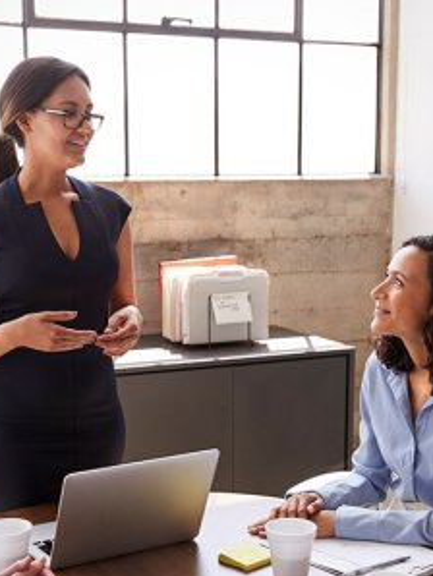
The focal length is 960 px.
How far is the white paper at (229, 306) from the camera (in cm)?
371.9
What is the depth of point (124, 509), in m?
1.714
